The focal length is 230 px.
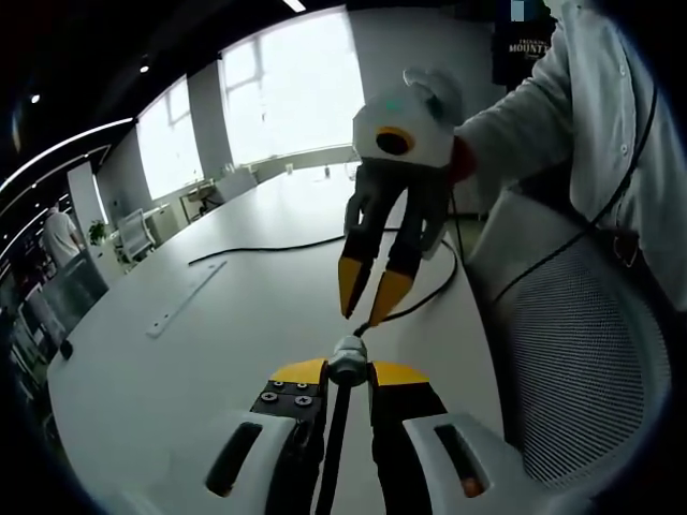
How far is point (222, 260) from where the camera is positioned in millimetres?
572

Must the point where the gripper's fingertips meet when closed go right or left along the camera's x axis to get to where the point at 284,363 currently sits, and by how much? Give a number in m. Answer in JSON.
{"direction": "left", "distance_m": 0.089}

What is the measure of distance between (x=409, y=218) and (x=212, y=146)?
3.44 m

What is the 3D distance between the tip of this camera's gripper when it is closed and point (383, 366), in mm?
20

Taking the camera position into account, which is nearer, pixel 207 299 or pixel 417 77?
pixel 417 77

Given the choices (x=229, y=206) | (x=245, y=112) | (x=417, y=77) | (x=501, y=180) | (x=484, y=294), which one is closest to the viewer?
(x=417, y=77)

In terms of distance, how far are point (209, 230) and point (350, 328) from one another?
0.84m

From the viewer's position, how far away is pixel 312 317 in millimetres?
347

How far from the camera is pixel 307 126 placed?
223.1cm

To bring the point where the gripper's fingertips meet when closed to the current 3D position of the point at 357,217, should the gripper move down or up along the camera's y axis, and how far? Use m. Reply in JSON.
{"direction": "up", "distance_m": 0.095}

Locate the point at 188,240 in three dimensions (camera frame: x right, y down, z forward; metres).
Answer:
(-0.678, -0.079, 0.787)

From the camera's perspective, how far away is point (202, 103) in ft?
7.11

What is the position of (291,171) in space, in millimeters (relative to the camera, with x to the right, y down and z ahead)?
(-525, -812, 1931)

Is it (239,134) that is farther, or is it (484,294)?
(239,134)

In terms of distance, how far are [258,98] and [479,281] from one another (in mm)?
3008

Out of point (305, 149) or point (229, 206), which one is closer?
point (229, 206)

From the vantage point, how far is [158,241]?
248.3cm

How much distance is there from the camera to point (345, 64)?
1751 millimetres

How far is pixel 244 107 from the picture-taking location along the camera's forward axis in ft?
7.26

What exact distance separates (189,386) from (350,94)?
2.58 metres

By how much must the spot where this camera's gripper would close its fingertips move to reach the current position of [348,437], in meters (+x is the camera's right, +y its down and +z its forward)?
(-0.004, 0.124, 0.065)

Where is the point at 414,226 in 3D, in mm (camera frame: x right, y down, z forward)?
(52, -26, 172)

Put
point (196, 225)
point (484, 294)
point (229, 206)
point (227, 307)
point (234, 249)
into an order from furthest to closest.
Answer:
point (229, 206) → point (196, 225) → point (234, 249) → point (227, 307) → point (484, 294)

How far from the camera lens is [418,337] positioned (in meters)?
0.28

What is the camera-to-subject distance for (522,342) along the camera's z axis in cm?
20.6

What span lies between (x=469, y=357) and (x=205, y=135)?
365.4 centimetres

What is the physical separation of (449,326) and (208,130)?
3.55m
